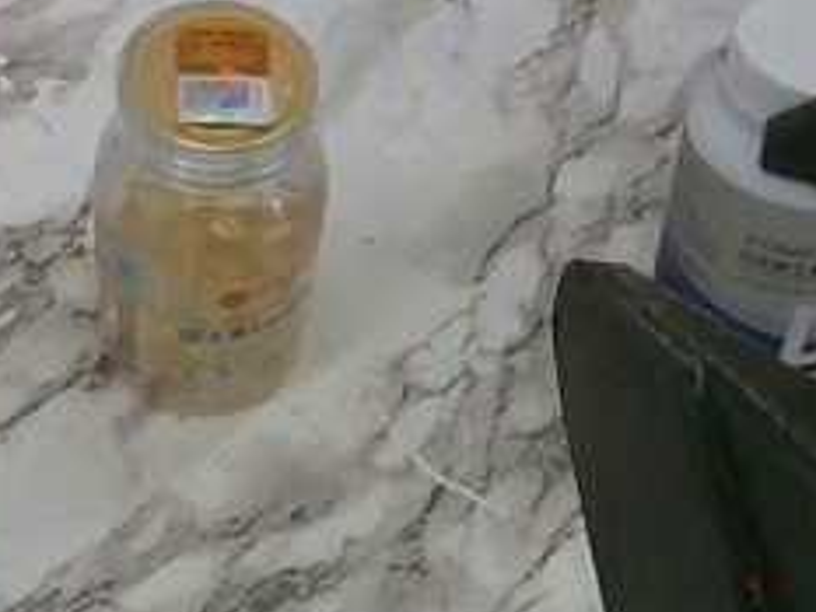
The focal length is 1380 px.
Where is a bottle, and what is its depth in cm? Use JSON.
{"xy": [208, 162], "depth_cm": 25.9}
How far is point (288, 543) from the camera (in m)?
0.306
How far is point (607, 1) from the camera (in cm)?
42.3
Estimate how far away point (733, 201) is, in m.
0.291
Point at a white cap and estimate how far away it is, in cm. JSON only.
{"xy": [807, 40], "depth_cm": 28.6}
